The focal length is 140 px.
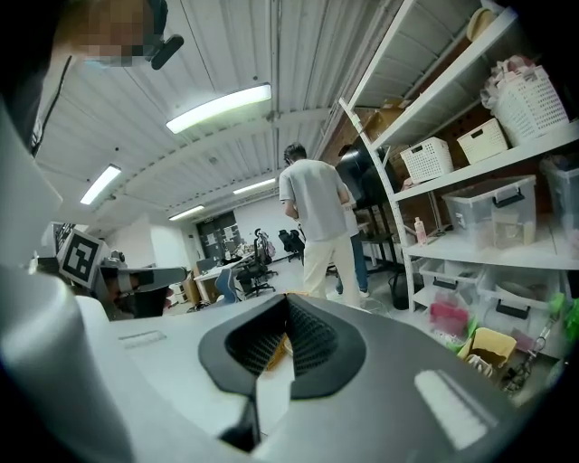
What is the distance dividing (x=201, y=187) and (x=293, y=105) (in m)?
2.93

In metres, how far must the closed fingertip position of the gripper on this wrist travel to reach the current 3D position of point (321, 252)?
0.95

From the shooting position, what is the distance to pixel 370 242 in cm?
139.5

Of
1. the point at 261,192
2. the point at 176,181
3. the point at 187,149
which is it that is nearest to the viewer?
the point at 187,149

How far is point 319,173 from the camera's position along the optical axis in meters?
0.97

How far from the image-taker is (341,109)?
5.137ft

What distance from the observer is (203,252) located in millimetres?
4848

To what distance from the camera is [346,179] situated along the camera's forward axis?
1628 millimetres

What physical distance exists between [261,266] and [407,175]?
2568 millimetres

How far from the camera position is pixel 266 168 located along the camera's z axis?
349.9 cm

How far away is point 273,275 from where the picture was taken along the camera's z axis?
3450 mm

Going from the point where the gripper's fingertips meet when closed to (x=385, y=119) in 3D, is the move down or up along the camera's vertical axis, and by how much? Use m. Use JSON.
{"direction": "up", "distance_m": 0.763}

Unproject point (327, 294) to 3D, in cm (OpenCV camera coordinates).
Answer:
(56.9, 90.1, 173.6)

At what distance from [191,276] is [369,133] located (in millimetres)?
3152

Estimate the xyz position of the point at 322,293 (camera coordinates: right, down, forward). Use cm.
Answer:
(29.8, 53.6, 105.6)

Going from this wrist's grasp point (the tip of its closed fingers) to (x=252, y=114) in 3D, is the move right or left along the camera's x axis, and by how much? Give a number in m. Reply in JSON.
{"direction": "left", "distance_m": 0.491}

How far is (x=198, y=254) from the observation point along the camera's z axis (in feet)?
15.81

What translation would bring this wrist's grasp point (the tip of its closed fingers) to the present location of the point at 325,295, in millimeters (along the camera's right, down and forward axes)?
(335, 511, 967)

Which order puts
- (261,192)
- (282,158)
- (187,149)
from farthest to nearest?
(261,192) > (282,158) > (187,149)

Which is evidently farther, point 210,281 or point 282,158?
point 282,158

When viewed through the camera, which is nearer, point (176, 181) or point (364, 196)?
point (364, 196)

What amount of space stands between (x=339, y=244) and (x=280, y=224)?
397.3 centimetres

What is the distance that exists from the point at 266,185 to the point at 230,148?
2.11 meters

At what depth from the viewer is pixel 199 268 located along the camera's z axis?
7.032 feet

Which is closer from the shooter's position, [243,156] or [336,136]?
[336,136]

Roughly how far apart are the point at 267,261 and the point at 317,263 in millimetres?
2500

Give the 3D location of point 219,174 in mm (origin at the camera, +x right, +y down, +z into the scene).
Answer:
(-1595, -1302, 2967)
